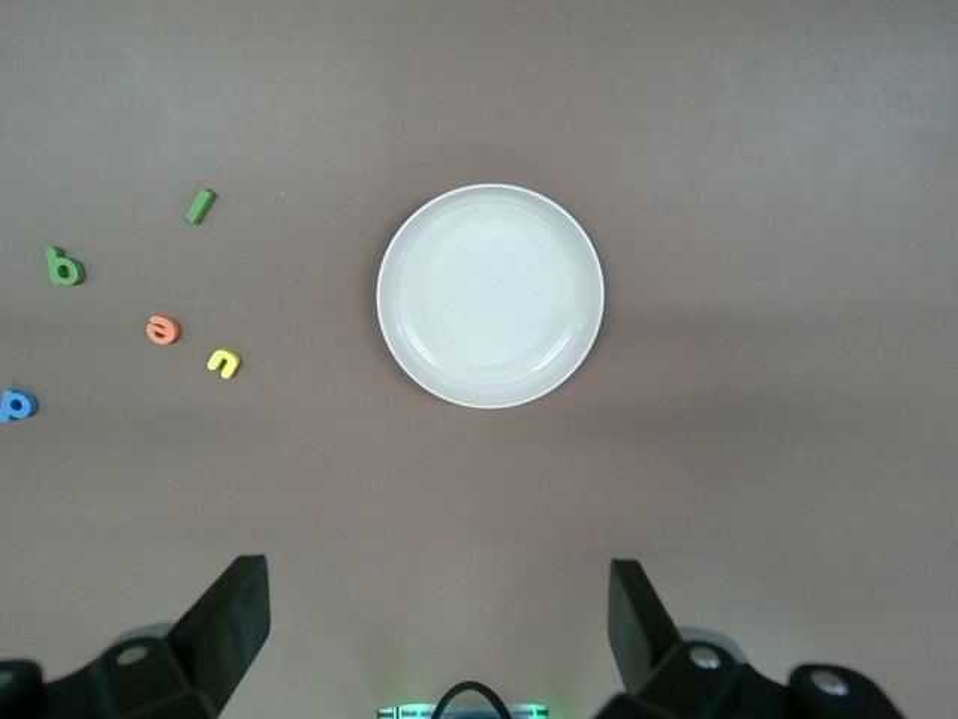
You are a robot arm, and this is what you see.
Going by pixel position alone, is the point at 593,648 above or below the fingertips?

In the image, the point at 593,648 is below the fingertips.

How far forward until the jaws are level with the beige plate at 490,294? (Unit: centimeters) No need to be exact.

37 cm from the fingertips.

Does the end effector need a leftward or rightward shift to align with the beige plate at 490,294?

Going by the photo, right.

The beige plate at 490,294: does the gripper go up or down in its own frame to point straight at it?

It's up.

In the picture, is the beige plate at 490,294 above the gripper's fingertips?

Yes.

